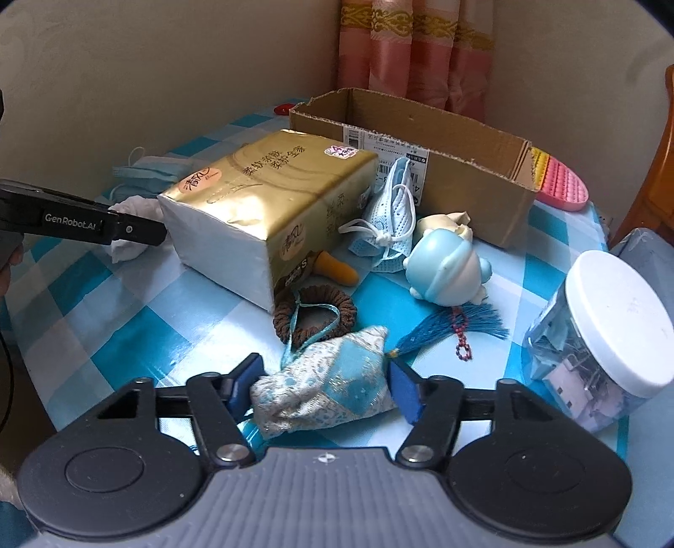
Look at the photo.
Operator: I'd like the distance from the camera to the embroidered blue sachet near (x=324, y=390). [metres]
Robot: 0.126 m
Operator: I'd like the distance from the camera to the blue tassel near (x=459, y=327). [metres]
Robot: 0.183 m
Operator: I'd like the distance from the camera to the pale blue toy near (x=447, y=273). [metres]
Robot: 0.167 m
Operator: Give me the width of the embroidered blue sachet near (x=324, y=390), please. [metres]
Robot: 0.039 m
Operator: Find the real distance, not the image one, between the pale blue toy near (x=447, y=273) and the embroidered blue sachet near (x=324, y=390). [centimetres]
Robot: 9.4 cm
